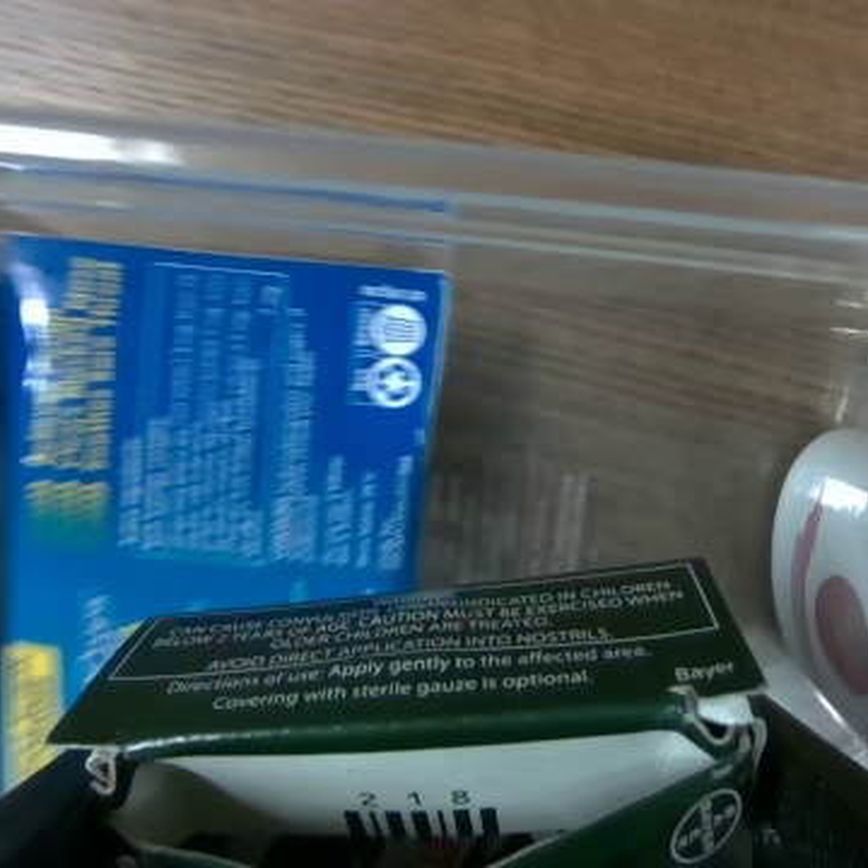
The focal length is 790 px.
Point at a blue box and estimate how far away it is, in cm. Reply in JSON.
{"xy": [223, 377], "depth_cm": 14.0}
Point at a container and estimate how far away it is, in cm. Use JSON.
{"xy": [710, 312], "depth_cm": 17.2}
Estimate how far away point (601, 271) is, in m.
0.17
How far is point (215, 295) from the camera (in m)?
0.14
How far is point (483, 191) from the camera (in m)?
0.17
